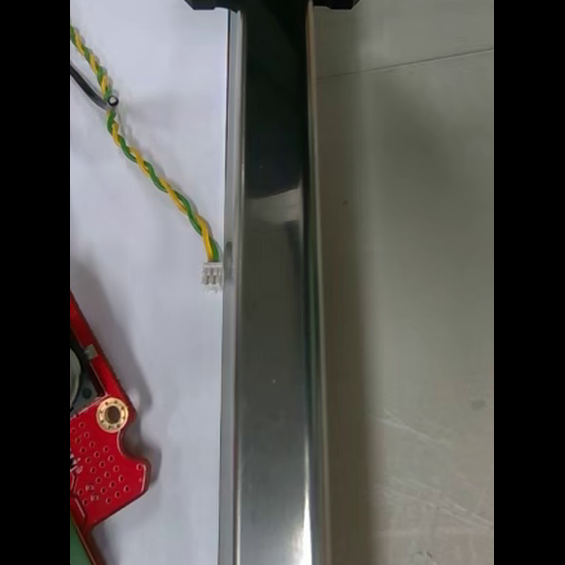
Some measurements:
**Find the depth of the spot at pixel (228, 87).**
about 11.7 centimeters

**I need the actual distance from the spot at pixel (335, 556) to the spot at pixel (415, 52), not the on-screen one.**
about 10.3 centimeters

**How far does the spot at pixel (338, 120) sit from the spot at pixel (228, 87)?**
about 2.8 centimeters

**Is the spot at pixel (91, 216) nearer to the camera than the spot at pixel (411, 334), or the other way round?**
the spot at pixel (411, 334)

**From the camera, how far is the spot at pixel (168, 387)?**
about 10.5 centimeters

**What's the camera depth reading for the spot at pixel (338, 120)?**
about 11.1 centimeters

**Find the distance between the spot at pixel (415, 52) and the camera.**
about 11.1 centimeters

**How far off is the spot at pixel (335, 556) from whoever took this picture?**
about 9.2 centimeters

